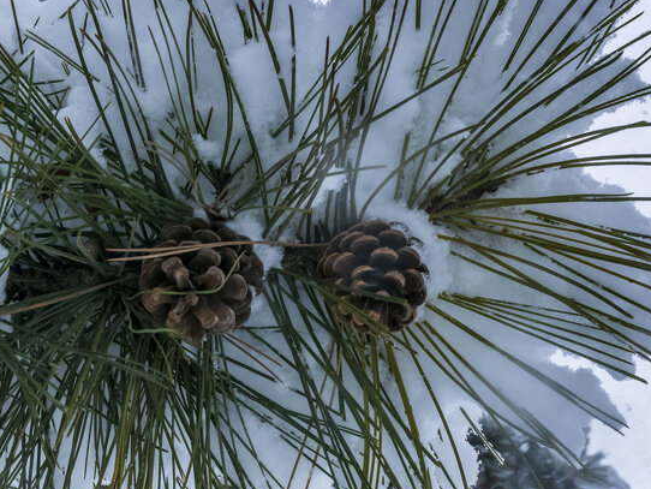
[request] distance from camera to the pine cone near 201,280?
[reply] 406mm.
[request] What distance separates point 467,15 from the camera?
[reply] 452mm.
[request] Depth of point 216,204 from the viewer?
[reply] 437mm.
